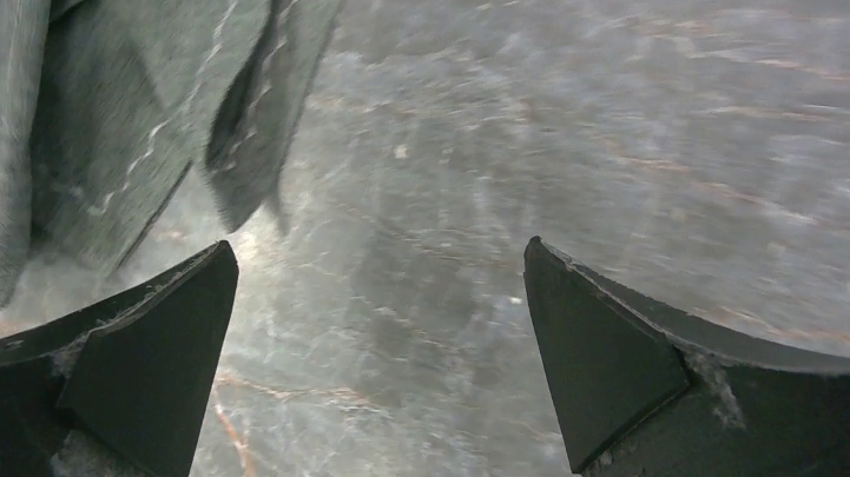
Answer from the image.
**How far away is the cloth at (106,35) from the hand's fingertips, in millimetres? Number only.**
186

